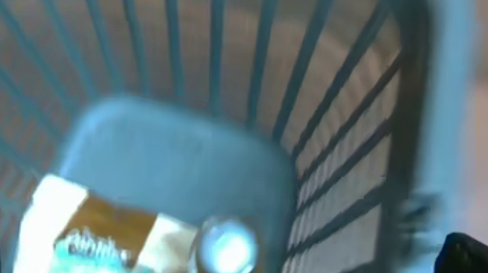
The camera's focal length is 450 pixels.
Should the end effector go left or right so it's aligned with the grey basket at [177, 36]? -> Left
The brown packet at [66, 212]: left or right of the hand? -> Left
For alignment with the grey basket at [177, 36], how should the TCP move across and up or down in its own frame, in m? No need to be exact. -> Left by 0.03 metres, down by 0.05 metres
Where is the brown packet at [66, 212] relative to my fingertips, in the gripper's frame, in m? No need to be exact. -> Left by 0.12 metres, down by 0.19 metres, forward by 0.24 metres
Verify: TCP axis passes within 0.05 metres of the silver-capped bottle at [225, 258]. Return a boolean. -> False
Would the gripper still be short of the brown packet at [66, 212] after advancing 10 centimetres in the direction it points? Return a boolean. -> True
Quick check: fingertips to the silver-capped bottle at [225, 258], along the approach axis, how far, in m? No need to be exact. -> About 0.11 metres
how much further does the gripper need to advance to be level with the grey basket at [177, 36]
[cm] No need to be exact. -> About 27 centimetres
